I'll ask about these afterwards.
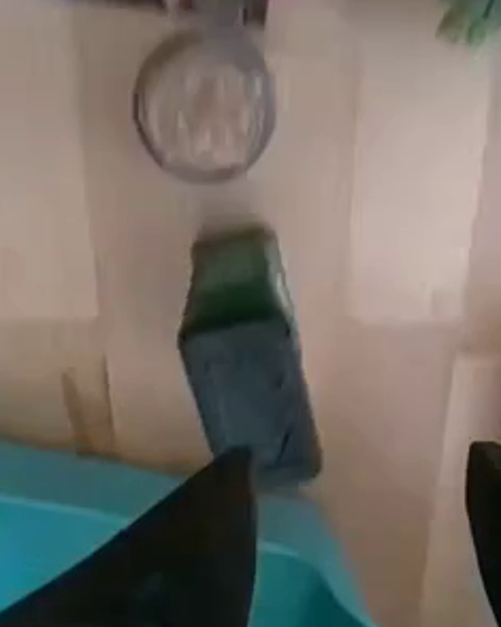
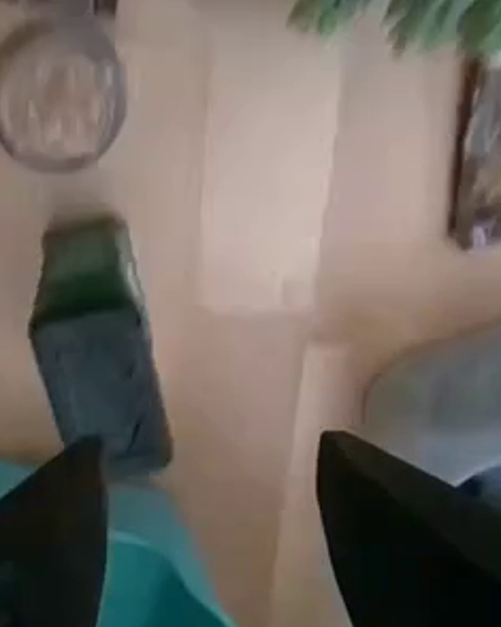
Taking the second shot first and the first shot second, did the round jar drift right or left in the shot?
Right.

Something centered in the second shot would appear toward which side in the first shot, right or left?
Right.

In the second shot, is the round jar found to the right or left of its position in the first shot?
Left.

